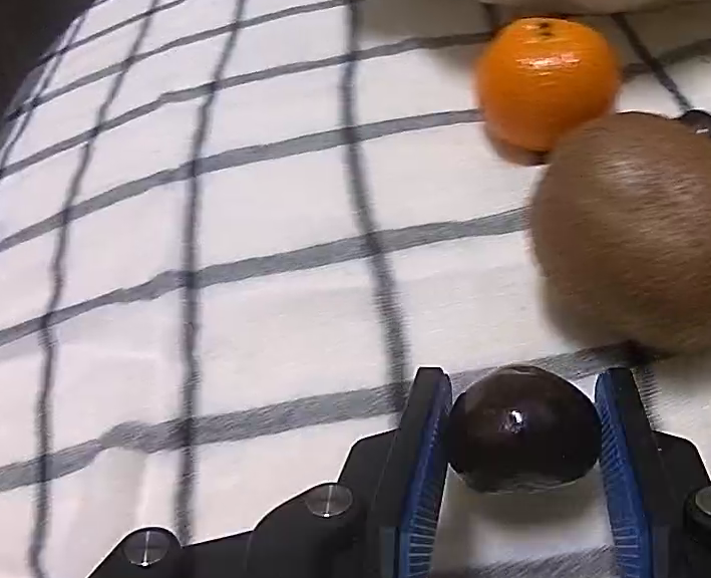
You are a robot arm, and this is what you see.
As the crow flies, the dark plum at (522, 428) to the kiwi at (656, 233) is 2.0 in.
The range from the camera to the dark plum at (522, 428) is 3.9 in.
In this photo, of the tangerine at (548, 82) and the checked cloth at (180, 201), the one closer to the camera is the tangerine.
